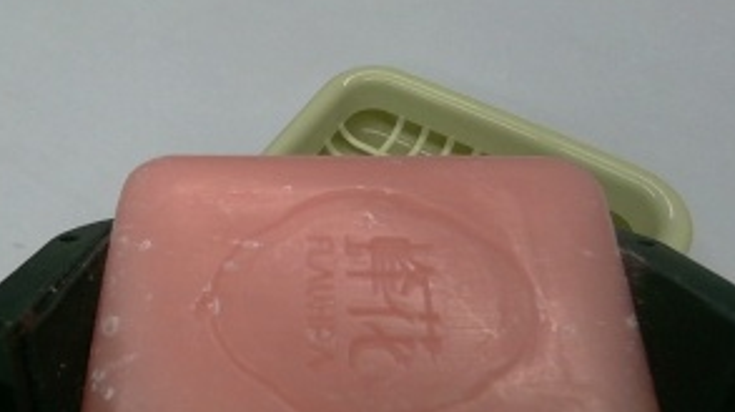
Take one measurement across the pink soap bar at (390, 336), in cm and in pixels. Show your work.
True size ≈ 7.2 cm
Edges: (94, 336), (638, 336)
Size in pixels = 638 - 94 = 544 px
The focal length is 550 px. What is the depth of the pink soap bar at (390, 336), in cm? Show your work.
Depth = focal length × true size / size in pixels = 550 × 7.2 / 544 = 7.3 cm
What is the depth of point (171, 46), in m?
0.262
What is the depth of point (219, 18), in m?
0.269
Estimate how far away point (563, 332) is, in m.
0.070
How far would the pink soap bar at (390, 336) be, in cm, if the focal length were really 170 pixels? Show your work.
Depth = focal length × true size / size in pixels = 170 × 7.2 / 544 = 2.2 cm
